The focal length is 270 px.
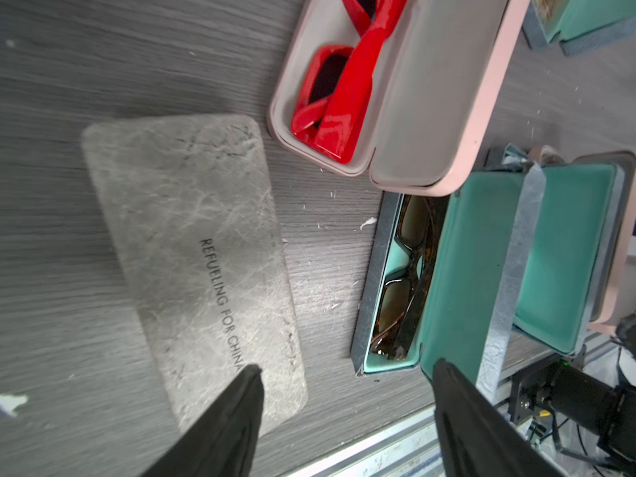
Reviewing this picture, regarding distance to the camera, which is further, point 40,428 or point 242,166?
point 40,428

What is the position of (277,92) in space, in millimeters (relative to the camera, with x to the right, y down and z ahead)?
(-22, -76, 149)

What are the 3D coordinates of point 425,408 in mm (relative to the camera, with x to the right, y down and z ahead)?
(110, 161, 265)

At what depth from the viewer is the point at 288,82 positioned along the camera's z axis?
15.0 cm

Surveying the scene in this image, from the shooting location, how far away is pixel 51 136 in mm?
125

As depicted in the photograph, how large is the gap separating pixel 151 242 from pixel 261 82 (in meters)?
0.099

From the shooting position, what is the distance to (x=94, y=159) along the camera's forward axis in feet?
0.336

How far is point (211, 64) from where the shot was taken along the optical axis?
0.466 ft

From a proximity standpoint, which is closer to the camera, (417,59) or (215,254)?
(215,254)

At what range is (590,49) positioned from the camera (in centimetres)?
22.0

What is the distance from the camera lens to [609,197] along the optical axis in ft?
0.663

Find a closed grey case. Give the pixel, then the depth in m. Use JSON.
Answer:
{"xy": [195, 255], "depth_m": 0.120}

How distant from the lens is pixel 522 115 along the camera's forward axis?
256mm

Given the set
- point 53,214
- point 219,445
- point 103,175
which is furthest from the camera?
point 53,214

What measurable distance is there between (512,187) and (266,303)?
0.535 feet

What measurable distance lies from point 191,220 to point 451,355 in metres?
0.179

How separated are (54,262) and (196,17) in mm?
127

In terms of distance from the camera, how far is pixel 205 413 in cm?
7.4
